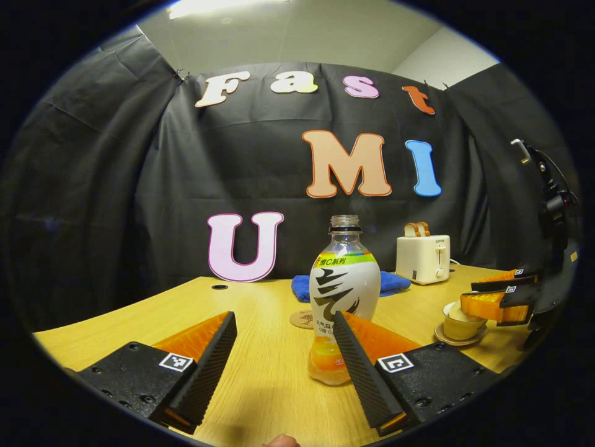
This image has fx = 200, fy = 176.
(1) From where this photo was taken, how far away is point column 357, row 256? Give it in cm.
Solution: around 15.7 cm
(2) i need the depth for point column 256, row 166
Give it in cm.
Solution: around 70.1 cm
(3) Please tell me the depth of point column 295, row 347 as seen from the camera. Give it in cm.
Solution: around 22.7 cm
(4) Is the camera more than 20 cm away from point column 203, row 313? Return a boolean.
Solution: true
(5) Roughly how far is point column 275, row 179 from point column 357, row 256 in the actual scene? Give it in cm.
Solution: around 60.1 cm
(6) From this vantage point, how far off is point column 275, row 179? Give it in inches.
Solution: around 27.7 in
